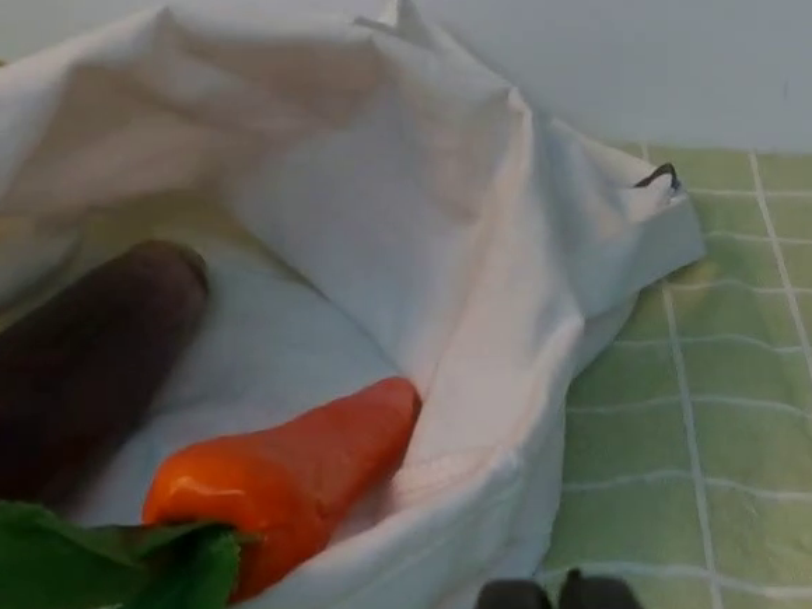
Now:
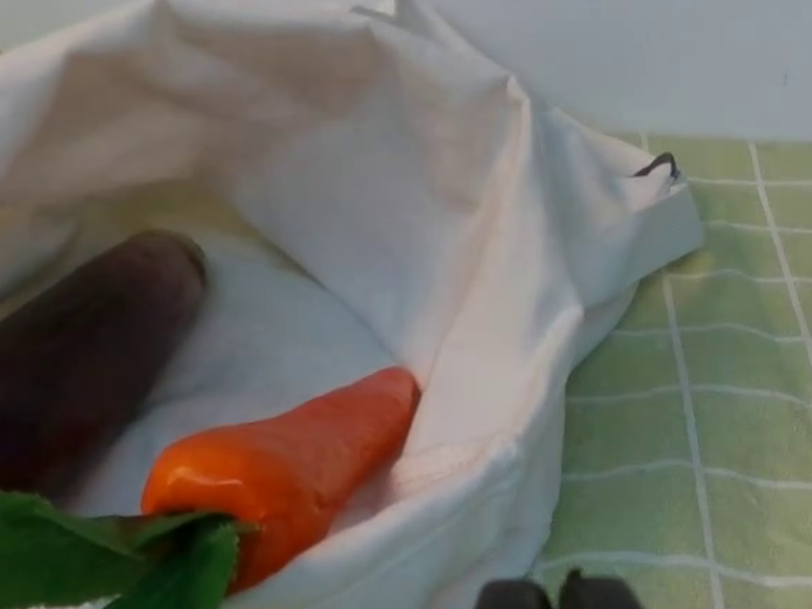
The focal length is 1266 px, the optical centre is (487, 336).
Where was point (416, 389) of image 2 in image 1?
[417, 399]
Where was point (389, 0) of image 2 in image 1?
[391, 12]
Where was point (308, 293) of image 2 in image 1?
[309, 303]
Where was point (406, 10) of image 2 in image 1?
[408, 21]
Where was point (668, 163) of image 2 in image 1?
[669, 173]
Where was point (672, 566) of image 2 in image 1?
[673, 576]
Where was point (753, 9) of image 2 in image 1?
[753, 20]
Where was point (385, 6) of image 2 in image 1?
[387, 17]
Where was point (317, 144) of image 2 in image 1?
[318, 155]
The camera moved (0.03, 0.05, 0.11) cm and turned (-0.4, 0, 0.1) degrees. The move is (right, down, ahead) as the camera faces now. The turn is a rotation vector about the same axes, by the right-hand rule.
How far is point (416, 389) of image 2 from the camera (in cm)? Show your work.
In image 1: (417, 399)
Lens distortion: small
Without the rotation = (417, 399) rotated by (0.4, 0, -0.1) degrees = (417, 390)
Shift in x = 417 - 416 = 1 px, too small to triangulate
Estimated depth ≈ 40.6 cm
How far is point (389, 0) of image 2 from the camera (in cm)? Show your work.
In image 1: (391, 12)
Lens distortion: small
Without the rotation = (391, 12) rotated by (0.4, 0, -0.1) degrees = (390, 3)
Shift in y = 3 - 0 = 3 px, too small to triangulate
Estimated depth ≈ 53.7 cm
